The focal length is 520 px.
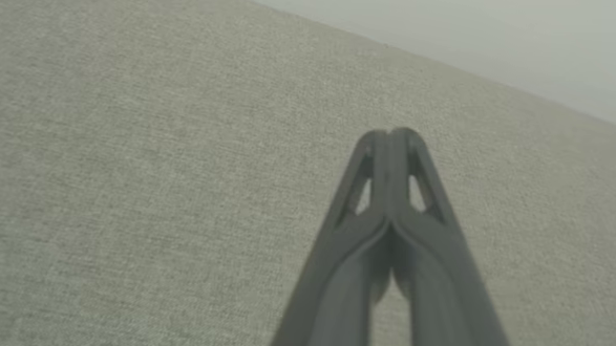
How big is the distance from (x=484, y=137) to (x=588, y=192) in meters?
0.085

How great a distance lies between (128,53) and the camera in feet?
1.060

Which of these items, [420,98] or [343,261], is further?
[420,98]

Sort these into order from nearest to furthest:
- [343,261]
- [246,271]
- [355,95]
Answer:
[343,261] < [246,271] < [355,95]

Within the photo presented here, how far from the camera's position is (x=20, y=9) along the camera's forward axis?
1.084ft

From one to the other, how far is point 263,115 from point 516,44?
47.4 centimetres

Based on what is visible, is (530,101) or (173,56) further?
(530,101)

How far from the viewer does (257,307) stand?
0.223 m

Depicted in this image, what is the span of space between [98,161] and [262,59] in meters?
0.146

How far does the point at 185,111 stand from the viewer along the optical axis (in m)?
0.297

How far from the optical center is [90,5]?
0.359m

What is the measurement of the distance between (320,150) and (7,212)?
14.6 cm

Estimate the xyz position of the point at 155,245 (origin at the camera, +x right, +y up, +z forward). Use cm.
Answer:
(-6.1, -2.9, 23.2)

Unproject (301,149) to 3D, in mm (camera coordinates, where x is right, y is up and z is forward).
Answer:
(-3, 14, 297)

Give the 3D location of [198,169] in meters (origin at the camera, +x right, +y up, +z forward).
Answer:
(-0.052, 0.003, 0.267)

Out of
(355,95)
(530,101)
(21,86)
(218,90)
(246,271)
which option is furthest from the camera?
(530,101)

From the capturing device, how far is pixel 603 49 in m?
0.631

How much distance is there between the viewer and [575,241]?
30.1cm

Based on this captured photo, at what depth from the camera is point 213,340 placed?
0.690ft

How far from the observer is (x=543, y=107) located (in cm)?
44.3

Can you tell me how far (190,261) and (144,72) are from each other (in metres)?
0.132

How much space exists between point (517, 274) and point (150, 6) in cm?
30.5
